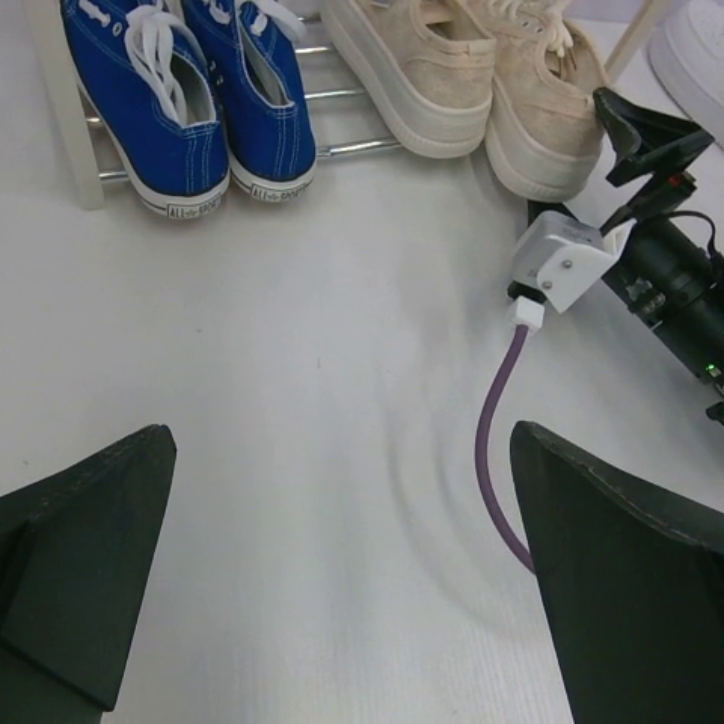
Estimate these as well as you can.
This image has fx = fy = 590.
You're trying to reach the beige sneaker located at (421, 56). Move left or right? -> I'd say right.
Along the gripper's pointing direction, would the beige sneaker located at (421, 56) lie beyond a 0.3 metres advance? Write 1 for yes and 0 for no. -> 1
